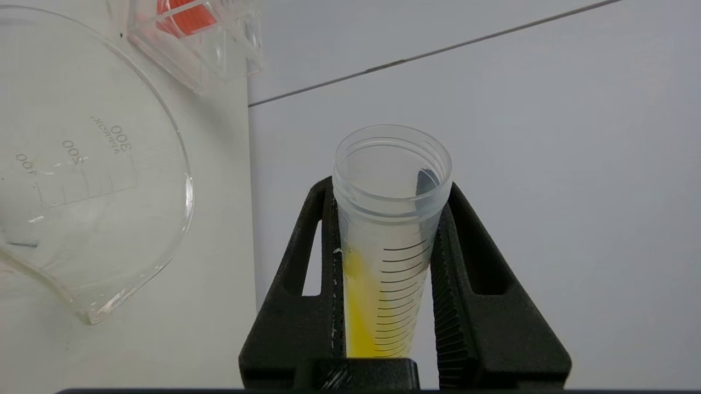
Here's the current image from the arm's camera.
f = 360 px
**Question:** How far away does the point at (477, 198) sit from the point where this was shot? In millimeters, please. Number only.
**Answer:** 350

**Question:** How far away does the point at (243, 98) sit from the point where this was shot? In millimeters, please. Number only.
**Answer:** 438

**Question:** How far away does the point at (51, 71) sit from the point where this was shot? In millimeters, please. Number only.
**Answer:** 202

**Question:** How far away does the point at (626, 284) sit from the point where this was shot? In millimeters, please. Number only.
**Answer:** 299

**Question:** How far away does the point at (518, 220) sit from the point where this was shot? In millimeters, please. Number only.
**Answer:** 335

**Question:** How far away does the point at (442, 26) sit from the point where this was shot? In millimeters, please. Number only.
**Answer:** 414

